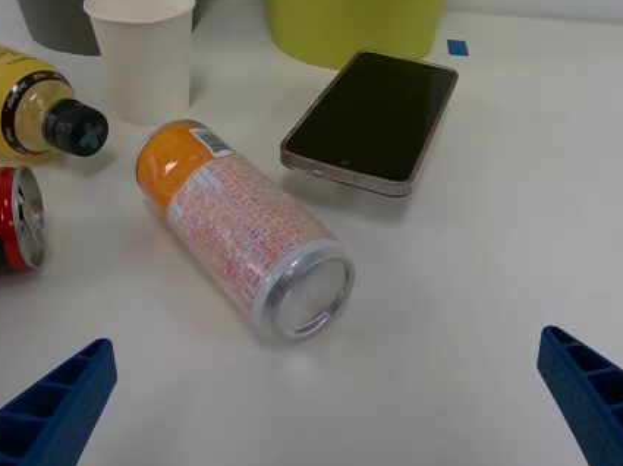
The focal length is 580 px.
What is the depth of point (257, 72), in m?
0.49
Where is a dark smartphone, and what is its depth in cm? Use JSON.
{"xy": [371, 122], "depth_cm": 35.9}
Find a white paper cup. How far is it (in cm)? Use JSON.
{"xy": [141, 50], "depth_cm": 37.1}
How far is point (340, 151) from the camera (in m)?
0.33
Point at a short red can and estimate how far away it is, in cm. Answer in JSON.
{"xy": [5, 219], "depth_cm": 26.6}
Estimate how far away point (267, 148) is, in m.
0.40
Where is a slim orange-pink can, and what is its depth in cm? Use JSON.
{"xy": [242, 226], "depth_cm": 25.8}
